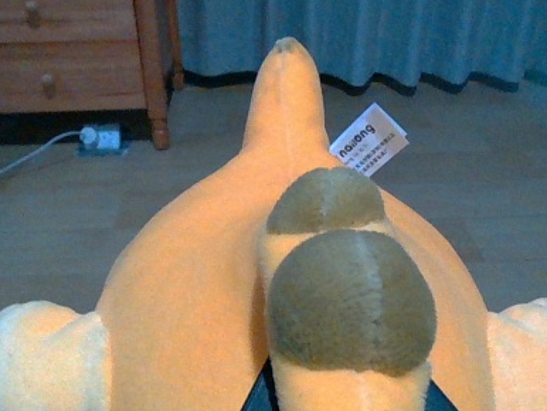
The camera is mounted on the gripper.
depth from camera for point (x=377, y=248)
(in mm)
74 mm

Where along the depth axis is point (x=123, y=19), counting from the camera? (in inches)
44.9 in

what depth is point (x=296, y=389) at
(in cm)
7.0 cm

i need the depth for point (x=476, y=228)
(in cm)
100.4 cm

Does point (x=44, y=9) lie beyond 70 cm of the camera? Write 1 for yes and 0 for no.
1

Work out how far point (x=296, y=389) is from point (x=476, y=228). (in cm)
100.2 cm

